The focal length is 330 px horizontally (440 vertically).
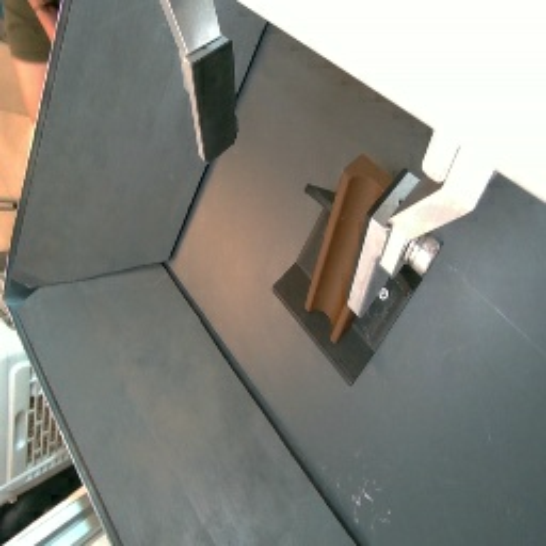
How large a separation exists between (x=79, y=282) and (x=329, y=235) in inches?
16.24

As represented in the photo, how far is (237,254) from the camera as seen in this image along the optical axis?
0.454 m

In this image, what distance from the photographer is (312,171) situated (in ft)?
1.288

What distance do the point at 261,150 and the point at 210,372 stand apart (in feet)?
0.769

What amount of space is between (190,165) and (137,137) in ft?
0.242

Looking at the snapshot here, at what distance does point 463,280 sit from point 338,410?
17.5 centimetres

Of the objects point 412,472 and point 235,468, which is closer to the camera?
point 412,472

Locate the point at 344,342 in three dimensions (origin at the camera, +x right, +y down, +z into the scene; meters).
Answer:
(0.085, 0.057, 0.364)

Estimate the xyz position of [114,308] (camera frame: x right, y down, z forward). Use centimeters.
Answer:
(-22.9, 4.0, 49.8)

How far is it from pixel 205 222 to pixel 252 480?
10.48 inches

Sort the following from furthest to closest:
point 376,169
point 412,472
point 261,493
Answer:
point 261,493
point 412,472
point 376,169

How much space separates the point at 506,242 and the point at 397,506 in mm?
236

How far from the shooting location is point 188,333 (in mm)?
482

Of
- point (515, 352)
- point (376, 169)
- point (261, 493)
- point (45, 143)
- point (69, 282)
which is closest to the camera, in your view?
point (376, 169)

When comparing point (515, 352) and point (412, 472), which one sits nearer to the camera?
point (515, 352)

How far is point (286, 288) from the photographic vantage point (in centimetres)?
38.7

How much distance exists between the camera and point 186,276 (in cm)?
50.5

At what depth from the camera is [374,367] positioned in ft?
1.211

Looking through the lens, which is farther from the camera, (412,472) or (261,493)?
(261,493)

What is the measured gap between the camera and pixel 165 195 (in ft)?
1.565

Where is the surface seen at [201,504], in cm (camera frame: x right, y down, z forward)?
(-7.9, 20.9, 39.8)

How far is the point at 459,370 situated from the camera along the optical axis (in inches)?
12.84

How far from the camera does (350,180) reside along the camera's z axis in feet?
0.845
